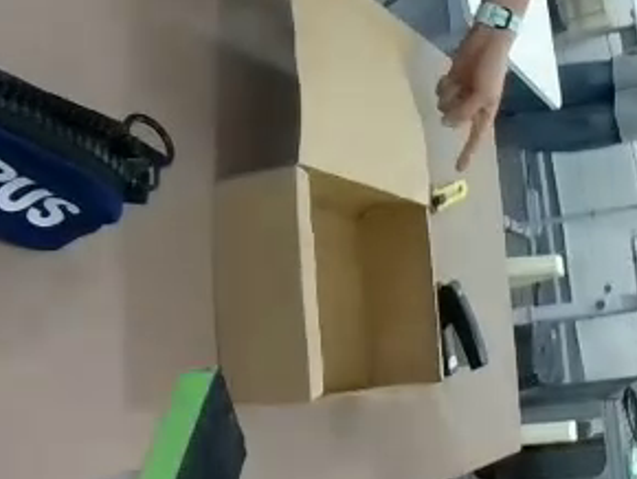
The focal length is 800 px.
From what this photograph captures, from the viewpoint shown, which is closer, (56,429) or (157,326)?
(56,429)

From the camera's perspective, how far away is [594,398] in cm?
264.4

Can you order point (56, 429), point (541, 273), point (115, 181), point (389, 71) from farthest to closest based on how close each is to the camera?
1. point (541, 273)
2. point (389, 71)
3. point (56, 429)
4. point (115, 181)

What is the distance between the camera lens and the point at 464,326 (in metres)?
0.994

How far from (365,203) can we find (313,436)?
0.750 feet

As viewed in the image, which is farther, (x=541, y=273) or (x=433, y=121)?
(x=541, y=273)

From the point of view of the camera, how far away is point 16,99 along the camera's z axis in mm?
377

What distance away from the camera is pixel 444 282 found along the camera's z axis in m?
1.024

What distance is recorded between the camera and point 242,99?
2.288ft

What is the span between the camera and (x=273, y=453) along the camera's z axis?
0.674 metres

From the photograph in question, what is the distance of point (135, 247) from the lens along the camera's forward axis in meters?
0.566

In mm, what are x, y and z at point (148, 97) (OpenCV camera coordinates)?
(-131, -105, 592)

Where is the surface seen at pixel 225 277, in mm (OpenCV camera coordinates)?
(-75, 31, 635)

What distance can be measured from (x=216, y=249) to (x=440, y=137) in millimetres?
524

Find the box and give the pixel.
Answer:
(326, 269)

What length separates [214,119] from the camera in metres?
0.660

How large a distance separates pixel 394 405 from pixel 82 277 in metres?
0.447

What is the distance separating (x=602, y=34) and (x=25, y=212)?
4.056 metres
